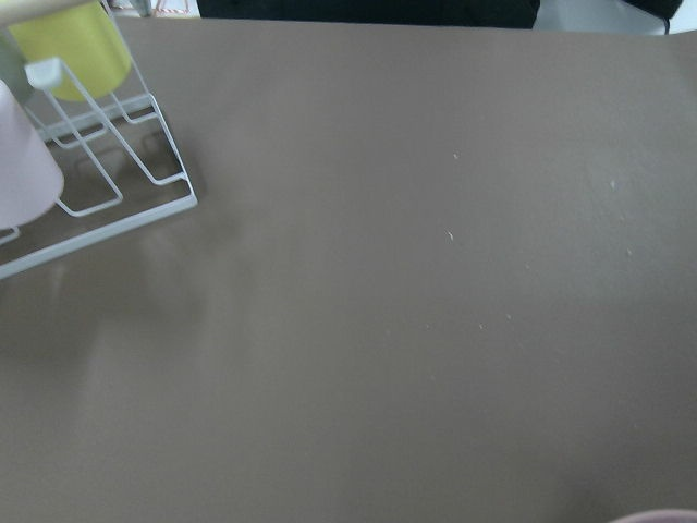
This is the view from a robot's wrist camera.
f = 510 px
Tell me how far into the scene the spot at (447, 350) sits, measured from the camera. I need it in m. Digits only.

0.398

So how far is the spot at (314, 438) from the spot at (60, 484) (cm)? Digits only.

17.8

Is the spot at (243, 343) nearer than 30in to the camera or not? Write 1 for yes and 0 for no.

1

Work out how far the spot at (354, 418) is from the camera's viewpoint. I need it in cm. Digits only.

37.4

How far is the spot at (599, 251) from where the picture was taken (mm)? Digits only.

438

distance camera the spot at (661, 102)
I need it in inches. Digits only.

20.1

